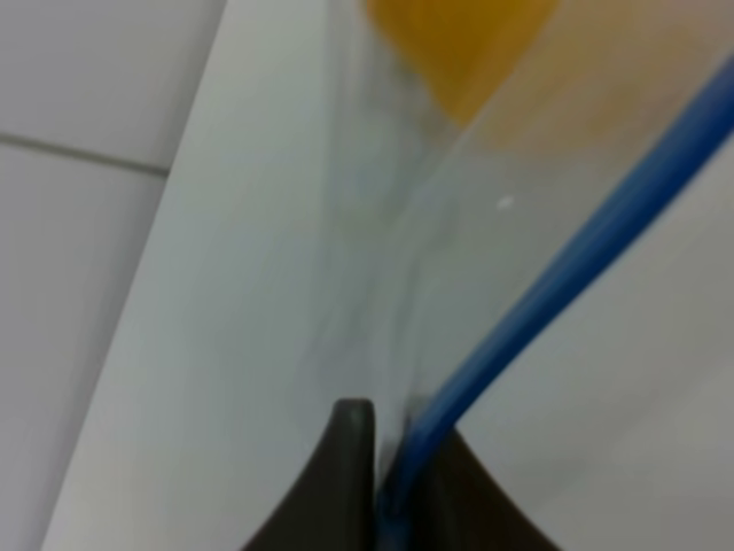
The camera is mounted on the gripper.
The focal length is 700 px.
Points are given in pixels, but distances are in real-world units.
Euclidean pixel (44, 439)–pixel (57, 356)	4.8 cm.
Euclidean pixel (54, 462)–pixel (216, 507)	20.5 cm.
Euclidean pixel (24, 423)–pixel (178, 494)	20.5 cm.
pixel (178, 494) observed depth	23.7 cm.
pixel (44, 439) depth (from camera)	38.7 cm.
